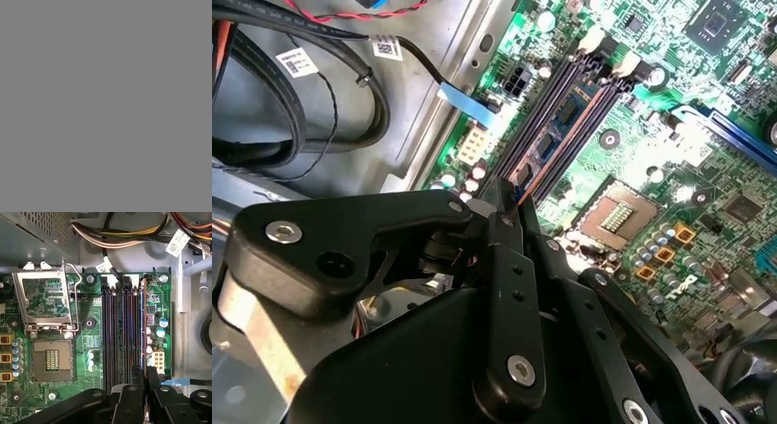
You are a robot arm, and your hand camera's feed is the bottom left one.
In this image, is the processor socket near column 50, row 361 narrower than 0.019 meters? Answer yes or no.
No.

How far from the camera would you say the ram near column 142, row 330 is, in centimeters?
Approx. 20.9 centimeters.

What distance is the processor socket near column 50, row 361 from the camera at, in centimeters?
Approx. 21.7 centimeters.

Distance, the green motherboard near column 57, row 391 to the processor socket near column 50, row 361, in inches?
Approx. 1.2 inches.

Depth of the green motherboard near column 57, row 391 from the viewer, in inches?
Approx. 8.6 inches.

